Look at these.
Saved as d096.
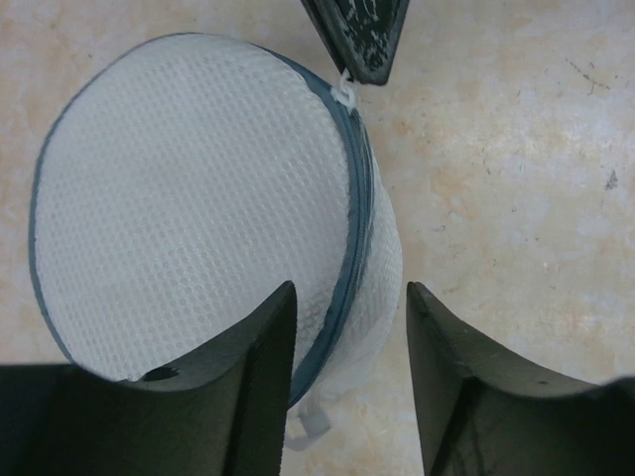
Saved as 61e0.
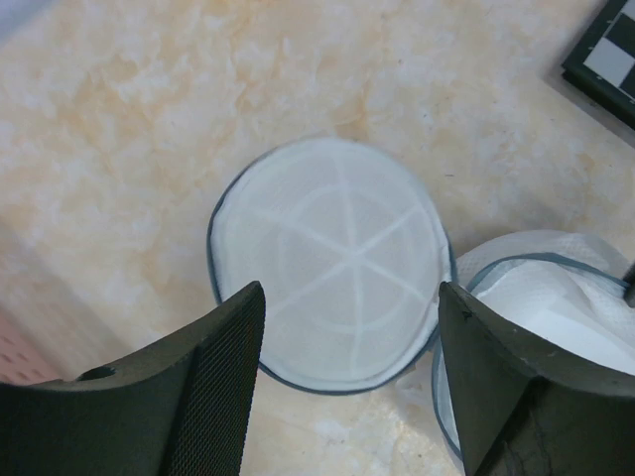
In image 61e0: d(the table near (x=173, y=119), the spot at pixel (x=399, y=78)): 7.6 in
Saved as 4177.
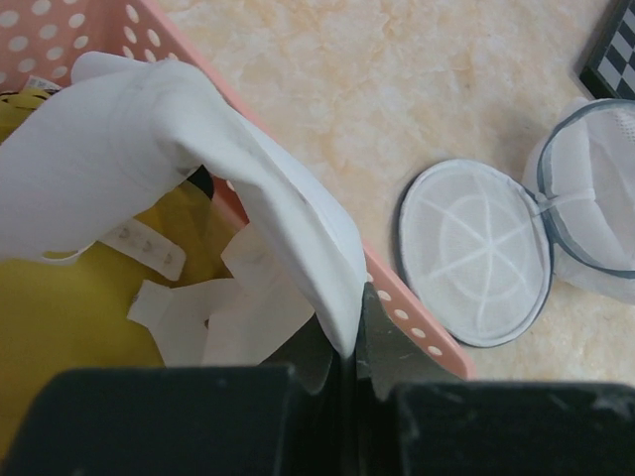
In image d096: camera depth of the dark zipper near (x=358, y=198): 5.8 in
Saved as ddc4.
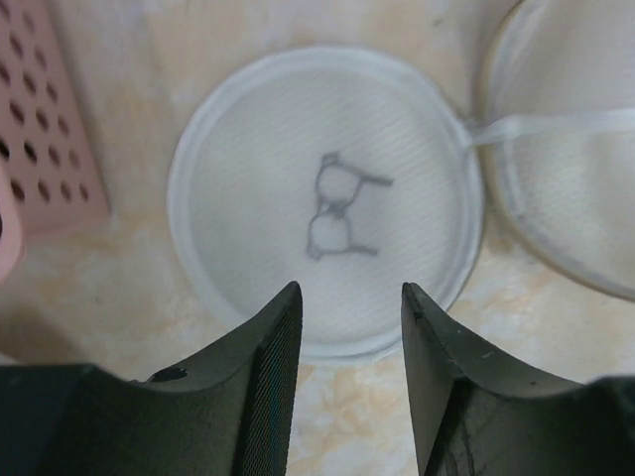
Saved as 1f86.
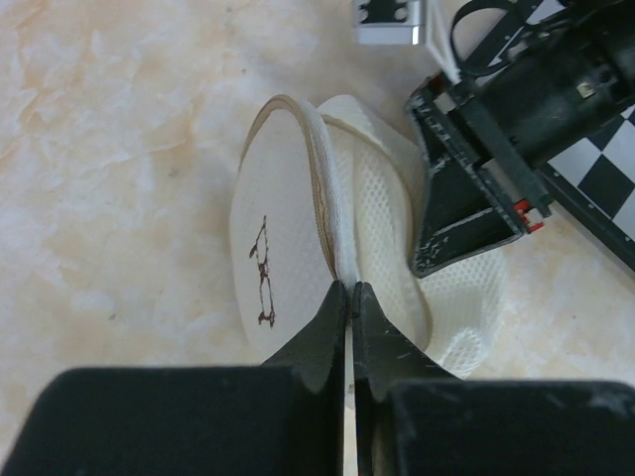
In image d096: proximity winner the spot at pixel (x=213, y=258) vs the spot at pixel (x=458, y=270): the spot at pixel (x=213, y=258)
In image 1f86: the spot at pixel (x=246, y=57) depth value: 12.2 in
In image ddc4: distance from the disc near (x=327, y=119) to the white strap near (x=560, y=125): 4.5 in
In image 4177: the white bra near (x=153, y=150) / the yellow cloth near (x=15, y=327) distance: 6.1 in
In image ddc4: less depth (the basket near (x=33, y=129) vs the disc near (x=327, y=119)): the basket
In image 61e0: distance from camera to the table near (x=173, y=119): 14.0 in
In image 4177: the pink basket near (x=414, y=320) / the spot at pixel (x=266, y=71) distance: 8.6 in
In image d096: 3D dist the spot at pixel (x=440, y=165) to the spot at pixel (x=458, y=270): 2.7 in
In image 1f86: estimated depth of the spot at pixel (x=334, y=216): 5.7 in
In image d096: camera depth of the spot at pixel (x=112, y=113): 7.4 in
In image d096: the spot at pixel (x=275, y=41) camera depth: 12.3 in
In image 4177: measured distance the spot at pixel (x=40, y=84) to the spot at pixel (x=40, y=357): 5.4 in
